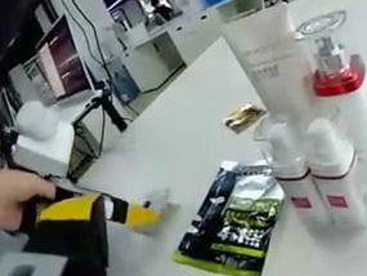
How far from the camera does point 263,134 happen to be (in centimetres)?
18.0

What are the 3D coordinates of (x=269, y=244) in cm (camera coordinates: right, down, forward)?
(7.7, 10.8, 24.4)

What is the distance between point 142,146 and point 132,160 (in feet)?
0.15

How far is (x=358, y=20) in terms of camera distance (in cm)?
49.7

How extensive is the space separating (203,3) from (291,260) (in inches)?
121.87

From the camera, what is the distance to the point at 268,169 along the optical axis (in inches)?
12.78

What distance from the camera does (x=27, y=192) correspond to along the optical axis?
0.809 feet

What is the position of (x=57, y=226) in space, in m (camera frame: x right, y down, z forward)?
(-0.049, 0.036, 0.093)

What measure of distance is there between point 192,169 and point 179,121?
0.659 feet

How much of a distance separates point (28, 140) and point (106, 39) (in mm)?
4134

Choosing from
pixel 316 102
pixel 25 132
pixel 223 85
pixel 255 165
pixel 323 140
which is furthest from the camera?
pixel 223 85

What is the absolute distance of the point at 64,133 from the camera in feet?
0.95

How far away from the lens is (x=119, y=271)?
330 mm

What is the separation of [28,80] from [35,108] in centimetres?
547.6

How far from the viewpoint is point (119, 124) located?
3.105 ft

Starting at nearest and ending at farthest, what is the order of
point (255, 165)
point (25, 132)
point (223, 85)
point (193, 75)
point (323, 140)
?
point (323, 140), point (25, 132), point (255, 165), point (223, 85), point (193, 75)

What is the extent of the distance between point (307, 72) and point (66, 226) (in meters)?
0.18

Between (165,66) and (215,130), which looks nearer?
(215,130)

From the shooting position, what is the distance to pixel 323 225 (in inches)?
8.22

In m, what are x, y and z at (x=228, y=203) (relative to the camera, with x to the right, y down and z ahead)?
(0.050, 0.079, 0.316)

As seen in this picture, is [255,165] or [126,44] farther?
[126,44]

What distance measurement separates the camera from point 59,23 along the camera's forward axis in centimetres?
68.3
